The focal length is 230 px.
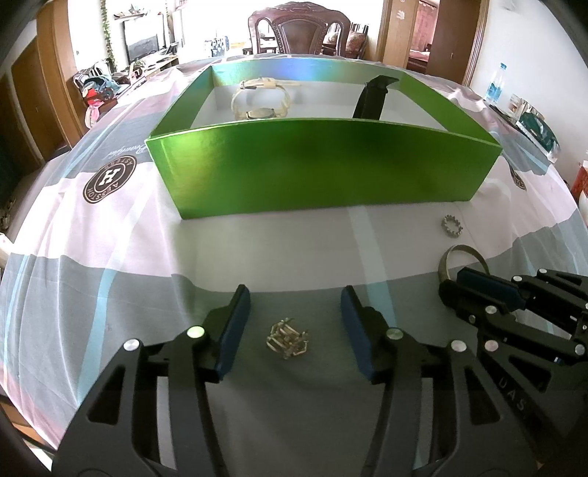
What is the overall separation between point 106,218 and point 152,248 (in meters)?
0.079

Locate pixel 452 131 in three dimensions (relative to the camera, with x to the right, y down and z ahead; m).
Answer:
(0.179, -0.114, 0.191)

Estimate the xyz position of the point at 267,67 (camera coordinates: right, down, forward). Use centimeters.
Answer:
(-3.5, -21.4, 23.4)

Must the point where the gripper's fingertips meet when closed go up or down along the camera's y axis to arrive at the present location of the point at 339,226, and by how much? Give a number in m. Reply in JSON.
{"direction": "up", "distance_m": 0.039}

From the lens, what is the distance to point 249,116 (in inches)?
8.68

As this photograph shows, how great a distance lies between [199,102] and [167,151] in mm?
125

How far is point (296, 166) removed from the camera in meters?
0.133

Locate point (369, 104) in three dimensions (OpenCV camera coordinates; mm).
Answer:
(71, -120, 179)

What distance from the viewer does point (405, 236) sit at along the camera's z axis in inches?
6.20

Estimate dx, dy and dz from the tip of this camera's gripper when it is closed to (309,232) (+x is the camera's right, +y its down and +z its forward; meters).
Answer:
(0.011, -0.035, 0.027)

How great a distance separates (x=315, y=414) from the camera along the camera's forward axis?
0.089 m

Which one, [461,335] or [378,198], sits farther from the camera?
[378,198]

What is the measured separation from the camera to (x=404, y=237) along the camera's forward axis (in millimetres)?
158

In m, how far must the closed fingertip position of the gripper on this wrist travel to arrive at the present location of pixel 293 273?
0.012

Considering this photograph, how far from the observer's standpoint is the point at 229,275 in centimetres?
13.6

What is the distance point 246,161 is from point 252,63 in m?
0.205

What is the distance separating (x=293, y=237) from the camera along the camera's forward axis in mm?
154

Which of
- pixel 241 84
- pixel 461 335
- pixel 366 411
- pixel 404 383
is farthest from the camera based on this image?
pixel 241 84

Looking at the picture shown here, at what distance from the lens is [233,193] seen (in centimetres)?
14.4

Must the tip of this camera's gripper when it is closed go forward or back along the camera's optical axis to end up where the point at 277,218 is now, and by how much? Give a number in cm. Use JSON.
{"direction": "forward", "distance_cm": 3.3}

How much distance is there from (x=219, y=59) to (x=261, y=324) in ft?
2.549

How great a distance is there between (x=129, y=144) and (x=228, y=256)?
25.4 centimetres

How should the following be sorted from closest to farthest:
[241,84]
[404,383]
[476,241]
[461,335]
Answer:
[404,383]
[461,335]
[476,241]
[241,84]

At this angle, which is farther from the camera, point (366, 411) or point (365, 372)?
point (366, 411)

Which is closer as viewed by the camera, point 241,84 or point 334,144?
point 334,144

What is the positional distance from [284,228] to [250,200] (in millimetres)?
31

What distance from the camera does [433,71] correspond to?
84.58 inches
